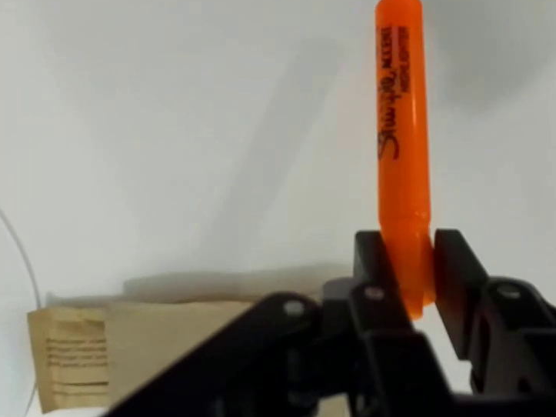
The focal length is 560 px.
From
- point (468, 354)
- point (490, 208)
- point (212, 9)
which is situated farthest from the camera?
point (490, 208)

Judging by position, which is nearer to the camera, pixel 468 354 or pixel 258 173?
pixel 468 354

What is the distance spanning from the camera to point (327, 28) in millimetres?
248

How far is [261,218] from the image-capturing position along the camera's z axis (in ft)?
0.85

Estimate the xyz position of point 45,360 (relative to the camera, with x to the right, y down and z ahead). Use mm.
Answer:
(-102, 67, 253)

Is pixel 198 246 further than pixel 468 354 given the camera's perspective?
Yes

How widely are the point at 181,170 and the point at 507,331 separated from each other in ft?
0.57

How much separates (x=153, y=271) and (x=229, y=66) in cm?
9.8

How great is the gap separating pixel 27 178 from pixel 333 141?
0.440 feet

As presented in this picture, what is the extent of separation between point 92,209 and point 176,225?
0.04 meters

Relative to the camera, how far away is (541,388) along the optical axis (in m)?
0.09

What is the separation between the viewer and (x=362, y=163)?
0.26m

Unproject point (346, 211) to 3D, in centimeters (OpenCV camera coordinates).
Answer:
(3.2, 0.1, 26.0)

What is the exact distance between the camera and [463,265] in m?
0.14

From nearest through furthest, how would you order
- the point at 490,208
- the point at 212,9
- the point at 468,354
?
1. the point at 468,354
2. the point at 212,9
3. the point at 490,208

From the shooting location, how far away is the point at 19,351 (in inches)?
10.03

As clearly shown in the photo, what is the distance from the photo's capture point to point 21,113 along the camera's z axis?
244 mm

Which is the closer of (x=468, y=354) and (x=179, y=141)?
(x=468, y=354)

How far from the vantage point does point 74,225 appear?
25.2 centimetres

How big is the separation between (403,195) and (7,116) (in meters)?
0.17

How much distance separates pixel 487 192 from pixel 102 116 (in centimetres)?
17.9

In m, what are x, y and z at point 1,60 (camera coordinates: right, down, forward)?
(-0.114, -0.062, 0.240)

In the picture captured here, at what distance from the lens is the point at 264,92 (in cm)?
25.0
